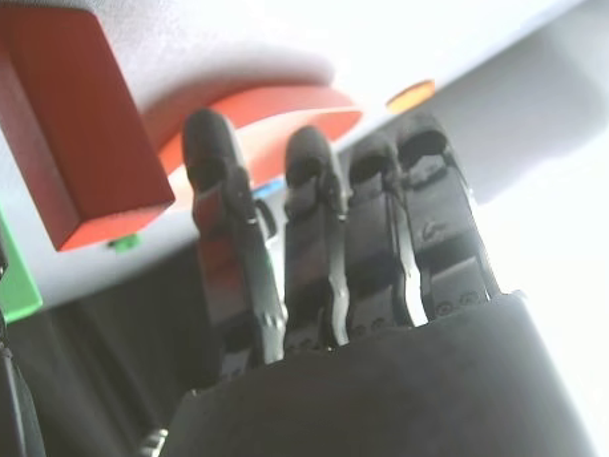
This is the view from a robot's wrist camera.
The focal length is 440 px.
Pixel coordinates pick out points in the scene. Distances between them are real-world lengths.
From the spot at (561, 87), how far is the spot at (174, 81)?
approx. 32.4 cm
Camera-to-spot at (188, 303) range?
approx. 82.4 cm
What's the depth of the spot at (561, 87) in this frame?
approx. 37.5 cm
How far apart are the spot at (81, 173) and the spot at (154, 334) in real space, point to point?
approx. 75.1 cm
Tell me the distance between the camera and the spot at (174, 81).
approx. 19.3 cm
